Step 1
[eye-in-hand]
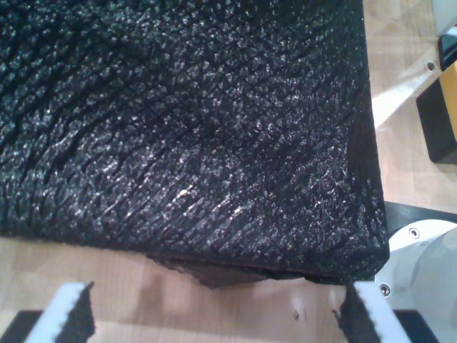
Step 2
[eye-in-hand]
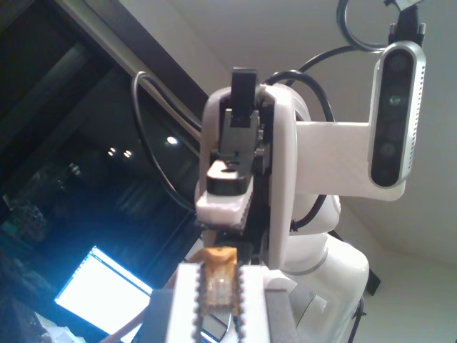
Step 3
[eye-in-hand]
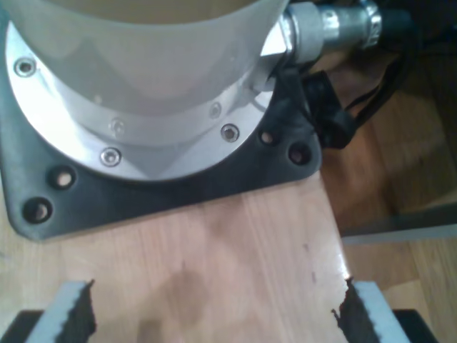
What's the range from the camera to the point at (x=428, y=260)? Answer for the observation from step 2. ~321.6 cm
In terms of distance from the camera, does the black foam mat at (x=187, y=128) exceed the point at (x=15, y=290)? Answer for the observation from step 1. no
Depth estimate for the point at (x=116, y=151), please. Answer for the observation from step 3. ~16.7 cm
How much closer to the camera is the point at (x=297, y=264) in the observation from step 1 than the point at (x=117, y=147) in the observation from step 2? 260.3 cm
